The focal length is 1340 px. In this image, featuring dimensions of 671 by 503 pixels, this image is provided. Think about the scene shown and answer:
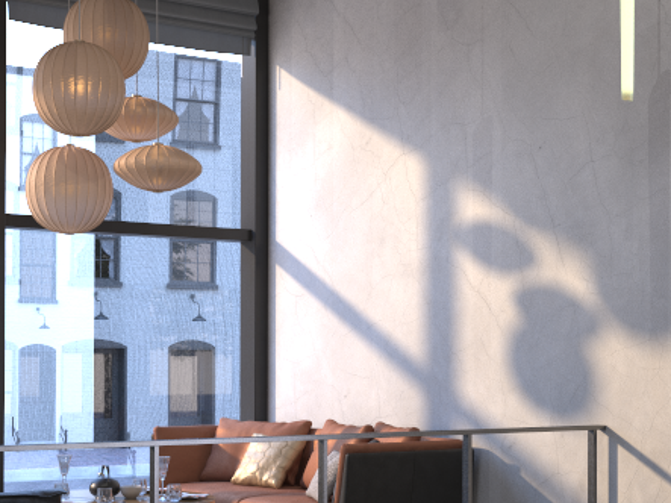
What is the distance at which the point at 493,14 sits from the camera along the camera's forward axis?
721cm

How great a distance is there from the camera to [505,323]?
6.99 metres

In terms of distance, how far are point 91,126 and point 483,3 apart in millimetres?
2184

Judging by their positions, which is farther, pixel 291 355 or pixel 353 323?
pixel 291 355

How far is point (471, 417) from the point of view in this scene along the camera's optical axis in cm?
718

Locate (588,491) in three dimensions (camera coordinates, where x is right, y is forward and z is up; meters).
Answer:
(1.20, 6.31, -1.14)

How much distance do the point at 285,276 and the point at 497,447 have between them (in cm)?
236

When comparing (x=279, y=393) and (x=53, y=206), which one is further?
(x=279, y=393)

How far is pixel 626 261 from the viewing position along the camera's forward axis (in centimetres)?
630

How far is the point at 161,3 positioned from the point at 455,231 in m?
2.66

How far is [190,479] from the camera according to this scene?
839cm

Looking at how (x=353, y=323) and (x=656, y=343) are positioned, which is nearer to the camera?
(x=656, y=343)

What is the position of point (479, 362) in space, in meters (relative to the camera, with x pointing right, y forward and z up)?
(0.77, 7.15, -0.60)

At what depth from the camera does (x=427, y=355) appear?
7525 millimetres

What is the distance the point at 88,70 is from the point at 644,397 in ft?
10.2

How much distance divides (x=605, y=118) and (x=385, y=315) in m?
2.00

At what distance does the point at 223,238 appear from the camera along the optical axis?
29.2 ft

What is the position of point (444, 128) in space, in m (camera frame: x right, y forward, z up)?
(0.60, 7.50, 0.68)

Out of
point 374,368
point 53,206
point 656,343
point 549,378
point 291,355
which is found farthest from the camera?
point 291,355

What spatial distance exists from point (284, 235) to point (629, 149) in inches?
122

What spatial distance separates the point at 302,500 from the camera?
7208 millimetres

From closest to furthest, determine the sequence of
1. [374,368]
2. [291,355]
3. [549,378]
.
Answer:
[549,378]
[374,368]
[291,355]

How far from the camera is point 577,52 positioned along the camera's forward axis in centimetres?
665
